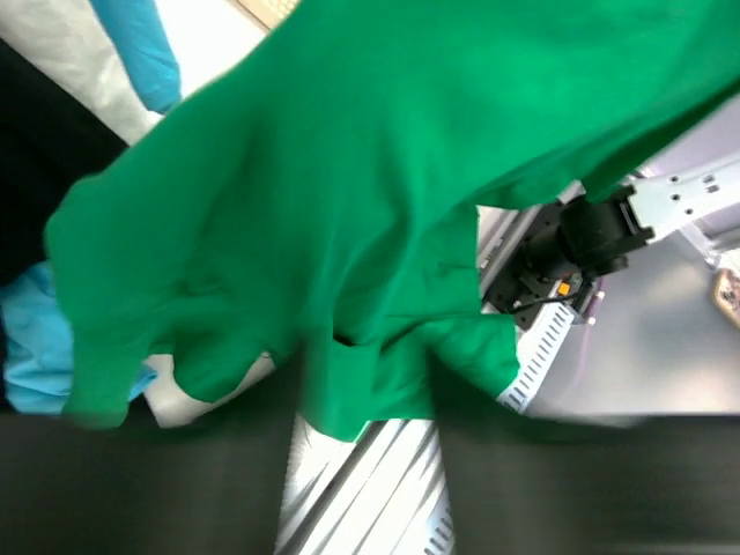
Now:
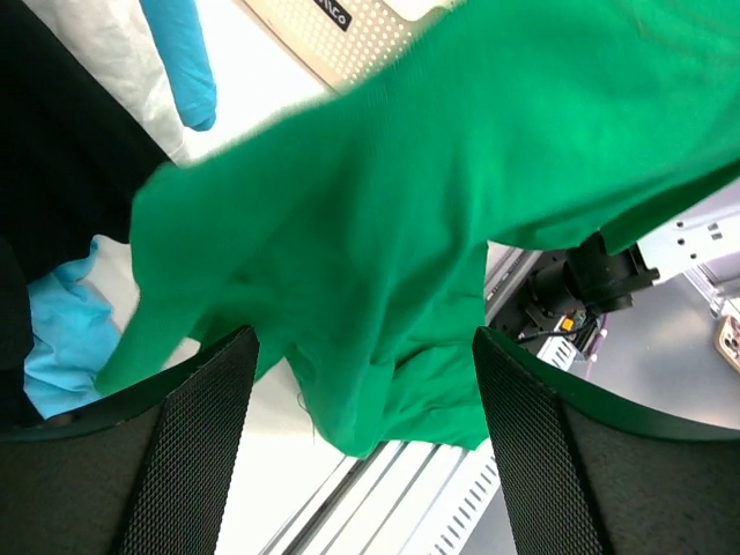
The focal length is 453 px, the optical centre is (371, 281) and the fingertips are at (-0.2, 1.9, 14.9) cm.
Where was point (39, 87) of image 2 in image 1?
out of view
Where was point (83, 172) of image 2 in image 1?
[38, 168]
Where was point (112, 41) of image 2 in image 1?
[45, 18]
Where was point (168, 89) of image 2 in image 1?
[121, 71]
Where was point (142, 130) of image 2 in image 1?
[95, 117]
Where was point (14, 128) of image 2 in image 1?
out of view
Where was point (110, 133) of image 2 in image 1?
[59, 124]
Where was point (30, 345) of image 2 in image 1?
[5, 353]
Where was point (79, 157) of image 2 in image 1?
[29, 152]
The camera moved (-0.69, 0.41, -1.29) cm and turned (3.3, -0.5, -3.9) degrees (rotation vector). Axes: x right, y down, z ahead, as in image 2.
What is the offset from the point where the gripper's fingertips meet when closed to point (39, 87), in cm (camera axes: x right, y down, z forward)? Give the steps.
Same point in image 1: out of view, so can't triangulate
Estimated depth ≈ 19.2 cm
Right of the camera ≈ -14.3 cm
Down from the camera ≈ -8.4 cm
From the fingertips = (right, down, depth) - fingertips = (-14.3, -8.4, 19.2) - (-0.2, 1.9, 14.9) = (-14.1, -10.3, 4.3) cm
Is that point where the fingertips would close? no
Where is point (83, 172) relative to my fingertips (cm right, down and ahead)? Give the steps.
Same point in image 1: (38, 168)
Lens distortion: small
Without the rotation = (38, 168) rotated by (-3.3, 0.5, 3.9) degrees = (56, 174)
Disparity in x = 56 - 83 = -27 px
Pixels from centre = 56 - 371 = -315 px
Depth = (focal length * move right - pixels from centre * move ahead) / disparity = (453 * (-0.69) - (-315) * (-1.29)) / (-27) = (-312.57 - 406.35) / (-27) = -718.92 / (-27) = 26.6 cm
Right of the camera ≈ -17.2 cm
Down from the camera ≈ -6.5 cm
From the fingertips = (right, down, depth) - fingertips = (-17.2, -6.5, 26.6) - (-0.2, 1.9, 14.9) = (-17.0, -8.4, 11.7) cm
Is that point where the fingertips would close? no
